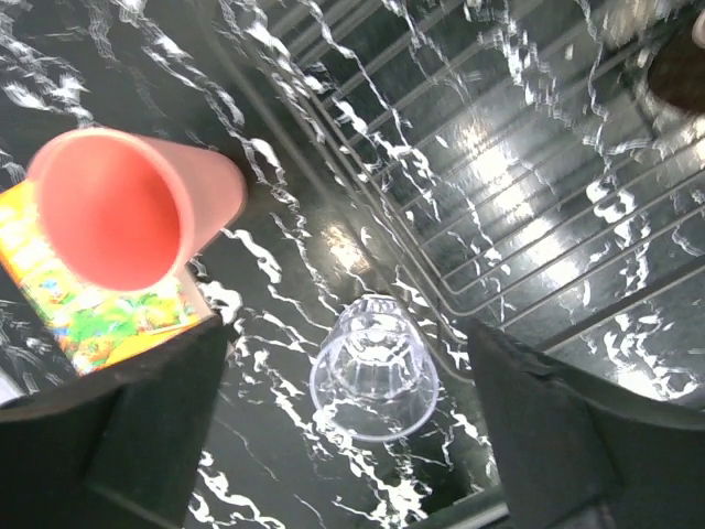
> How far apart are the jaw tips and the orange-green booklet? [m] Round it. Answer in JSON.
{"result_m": 0.30}
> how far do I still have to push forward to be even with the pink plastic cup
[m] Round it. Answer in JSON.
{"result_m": 0.14}
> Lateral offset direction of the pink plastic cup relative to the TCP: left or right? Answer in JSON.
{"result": "left"}
